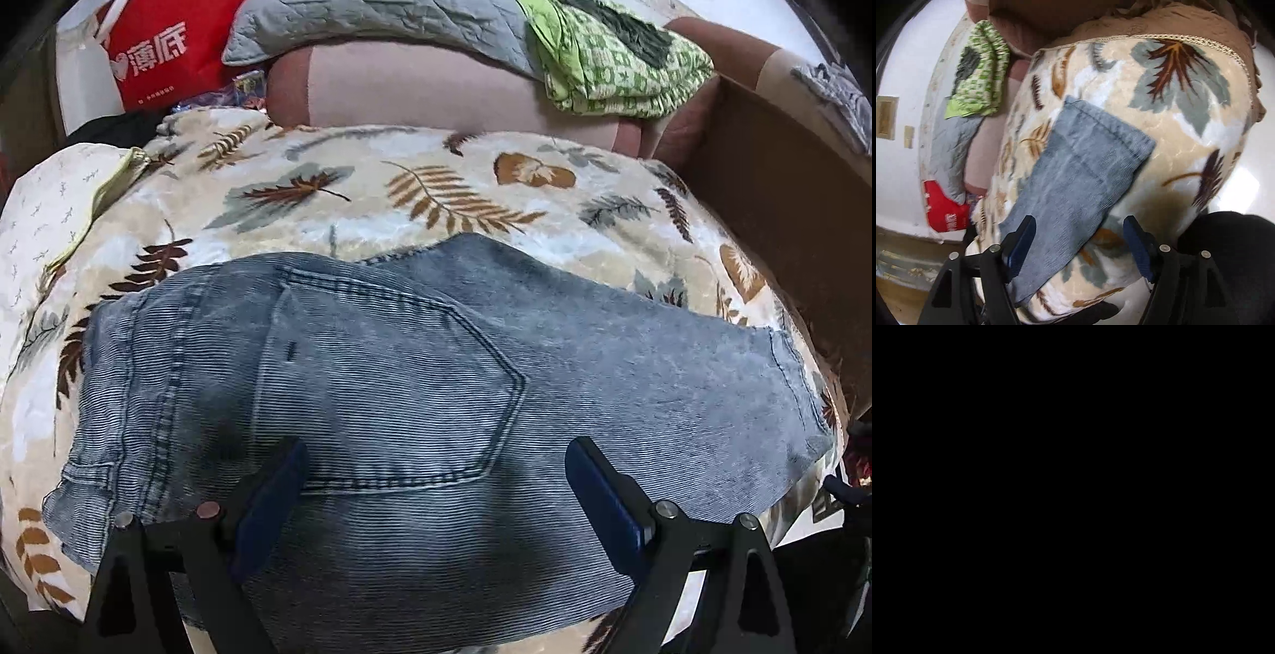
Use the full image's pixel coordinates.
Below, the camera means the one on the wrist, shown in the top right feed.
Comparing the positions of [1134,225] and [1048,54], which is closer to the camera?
[1134,225]

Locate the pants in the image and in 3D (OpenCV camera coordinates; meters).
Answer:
(1075, 175), at (-0.003, -0.001, 0.190)

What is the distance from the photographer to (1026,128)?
1.246 ft

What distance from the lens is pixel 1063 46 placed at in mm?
328

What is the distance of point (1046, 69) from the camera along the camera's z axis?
1.224ft

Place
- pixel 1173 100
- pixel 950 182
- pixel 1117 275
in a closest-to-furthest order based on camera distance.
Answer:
pixel 1173 100, pixel 1117 275, pixel 950 182

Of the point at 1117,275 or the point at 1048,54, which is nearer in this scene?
the point at 1117,275

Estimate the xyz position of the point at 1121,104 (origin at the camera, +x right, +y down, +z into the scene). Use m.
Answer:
(0.051, -0.082, 0.160)

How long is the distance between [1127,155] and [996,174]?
24.29 inches

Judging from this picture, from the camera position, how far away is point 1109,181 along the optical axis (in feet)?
0.505

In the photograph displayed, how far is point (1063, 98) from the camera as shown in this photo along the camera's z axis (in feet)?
0.904

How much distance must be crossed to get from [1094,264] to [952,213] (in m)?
0.982

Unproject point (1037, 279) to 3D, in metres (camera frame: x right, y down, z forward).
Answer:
(-0.075, 0.193, 0.232)

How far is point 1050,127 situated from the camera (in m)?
0.288

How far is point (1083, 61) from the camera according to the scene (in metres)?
0.235

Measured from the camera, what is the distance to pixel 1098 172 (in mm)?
165

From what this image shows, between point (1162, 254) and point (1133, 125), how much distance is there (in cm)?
12.7

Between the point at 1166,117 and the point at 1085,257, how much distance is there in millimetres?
191
